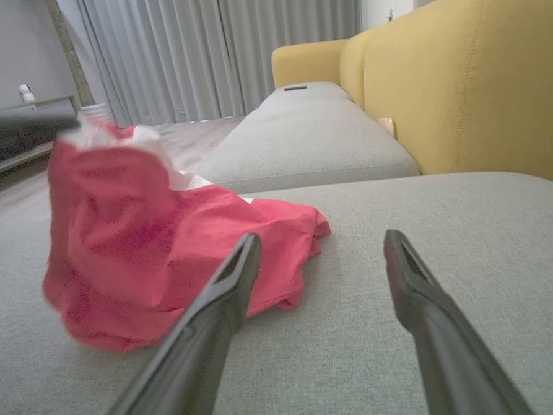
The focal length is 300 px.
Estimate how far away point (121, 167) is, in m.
0.190
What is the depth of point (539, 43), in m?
0.510
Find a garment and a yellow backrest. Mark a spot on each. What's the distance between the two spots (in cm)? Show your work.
Garment: pixel (148, 225), depth ≈ 21.2 cm
Yellow backrest: pixel (489, 64), depth ≈ 53.0 cm
Offset in the image plane ≈ 50.4 cm
Depth offset = 53.0 − 21.2 = 31.8 cm
Distance = √(offset in the image plane² + depth offset²) = √(50.4² + 31.8²) = 59.6 cm
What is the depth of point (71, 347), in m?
0.231
